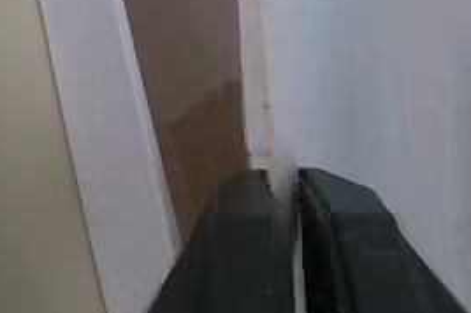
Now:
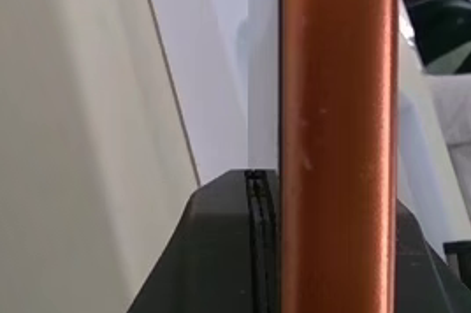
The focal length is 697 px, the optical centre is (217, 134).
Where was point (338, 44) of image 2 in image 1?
moved
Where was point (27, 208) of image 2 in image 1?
out of view
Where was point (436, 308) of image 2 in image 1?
on the gripper
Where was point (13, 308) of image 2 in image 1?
out of view
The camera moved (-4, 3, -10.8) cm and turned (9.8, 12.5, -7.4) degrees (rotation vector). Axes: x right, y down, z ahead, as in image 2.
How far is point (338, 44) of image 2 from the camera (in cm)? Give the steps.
Match in image 1: it moved, so can't triangulate
Depth by eye ≈ 5.8 cm
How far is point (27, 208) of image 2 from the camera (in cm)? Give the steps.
Match in image 1: out of view, so can't triangulate
Depth by eye ≈ 13.8 cm
